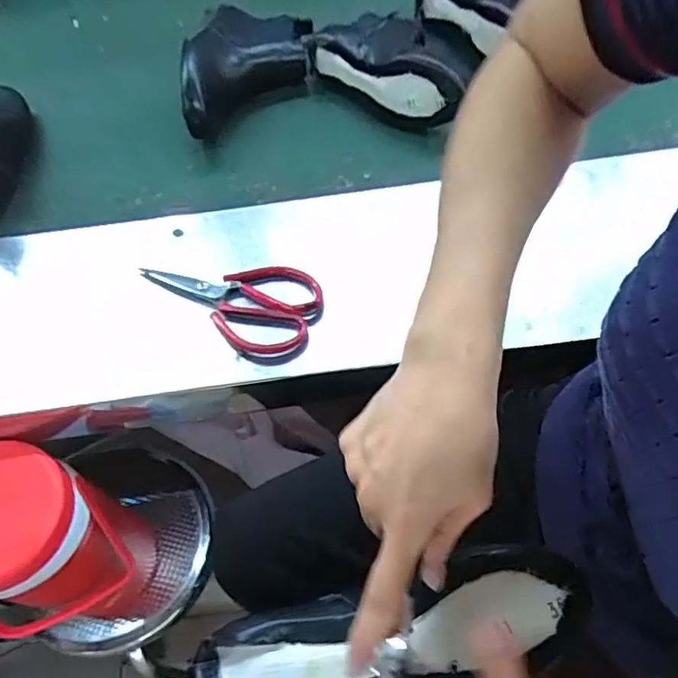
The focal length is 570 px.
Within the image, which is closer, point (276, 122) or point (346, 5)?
point (276, 122)

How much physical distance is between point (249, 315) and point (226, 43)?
16.33 inches

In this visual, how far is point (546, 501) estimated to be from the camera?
453 mm

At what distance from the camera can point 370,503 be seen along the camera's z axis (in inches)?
10.92

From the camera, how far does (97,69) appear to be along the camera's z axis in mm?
996

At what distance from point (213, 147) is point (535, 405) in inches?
20.23

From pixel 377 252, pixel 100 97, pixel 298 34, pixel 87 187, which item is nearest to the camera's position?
pixel 377 252

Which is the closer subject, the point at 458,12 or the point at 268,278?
the point at 268,278

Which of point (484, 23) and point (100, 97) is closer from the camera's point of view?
point (484, 23)

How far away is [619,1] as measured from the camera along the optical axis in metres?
0.260

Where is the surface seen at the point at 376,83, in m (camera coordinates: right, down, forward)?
(0.050, -0.313, 0.771)

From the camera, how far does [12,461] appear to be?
22.53 inches

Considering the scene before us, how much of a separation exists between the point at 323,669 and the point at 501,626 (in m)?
0.105

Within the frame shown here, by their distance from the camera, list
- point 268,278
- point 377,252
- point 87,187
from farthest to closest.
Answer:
point 87,187, point 377,252, point 268,278

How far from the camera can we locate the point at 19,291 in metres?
0.689

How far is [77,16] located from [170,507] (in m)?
0.752

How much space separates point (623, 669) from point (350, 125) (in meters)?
0.699

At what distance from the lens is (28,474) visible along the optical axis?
1.857 feet

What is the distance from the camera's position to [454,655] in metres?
0.297

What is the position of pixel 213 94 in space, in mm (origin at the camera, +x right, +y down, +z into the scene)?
(-155, -301, 786)

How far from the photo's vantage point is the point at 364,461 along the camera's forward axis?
28.5 centimetres

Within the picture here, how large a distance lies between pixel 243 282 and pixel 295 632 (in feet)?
1.252

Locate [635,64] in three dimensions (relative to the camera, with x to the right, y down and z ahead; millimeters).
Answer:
(131, -118, 265)
